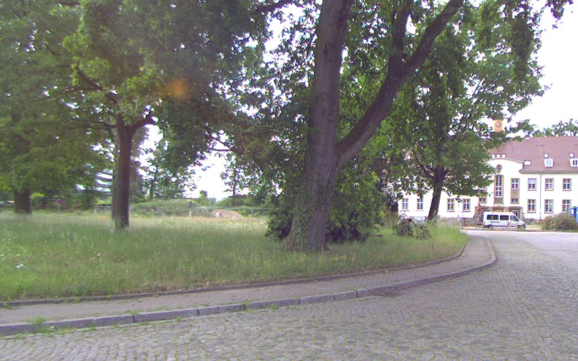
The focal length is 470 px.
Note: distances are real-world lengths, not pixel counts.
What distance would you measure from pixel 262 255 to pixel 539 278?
690 centimetres

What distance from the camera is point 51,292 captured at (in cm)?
841

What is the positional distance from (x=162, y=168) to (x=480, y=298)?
6333mm

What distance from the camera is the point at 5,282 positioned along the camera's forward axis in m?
8.42

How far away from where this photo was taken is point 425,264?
1361 cm

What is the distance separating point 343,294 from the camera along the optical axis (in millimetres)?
9301

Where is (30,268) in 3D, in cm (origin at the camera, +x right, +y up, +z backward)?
(-512, -171, -1003)

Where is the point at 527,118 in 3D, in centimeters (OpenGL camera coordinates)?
(1838, 460, -3480)

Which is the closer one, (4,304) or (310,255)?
(4,304)

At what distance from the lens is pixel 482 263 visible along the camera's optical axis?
1444 cm

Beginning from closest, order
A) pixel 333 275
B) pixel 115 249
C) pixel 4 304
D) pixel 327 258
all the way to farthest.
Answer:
pixel 4 304, pixel 333 275, pixel 327 258, pixel 115 249

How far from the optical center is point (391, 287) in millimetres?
10370

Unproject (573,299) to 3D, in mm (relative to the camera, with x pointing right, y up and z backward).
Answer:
(5273, -2115, -8095)

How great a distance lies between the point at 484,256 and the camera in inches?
642

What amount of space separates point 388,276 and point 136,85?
262 inches

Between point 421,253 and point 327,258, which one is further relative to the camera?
point 421,253

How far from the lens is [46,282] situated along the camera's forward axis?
8.78m

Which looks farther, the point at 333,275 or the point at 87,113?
the point at 87,113

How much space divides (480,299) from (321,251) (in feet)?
21.4

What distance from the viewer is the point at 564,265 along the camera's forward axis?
13.6 m

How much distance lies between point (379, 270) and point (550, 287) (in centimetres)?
419

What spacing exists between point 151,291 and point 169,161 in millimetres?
2295

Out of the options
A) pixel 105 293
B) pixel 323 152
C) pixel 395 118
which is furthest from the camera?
pixel 395 118
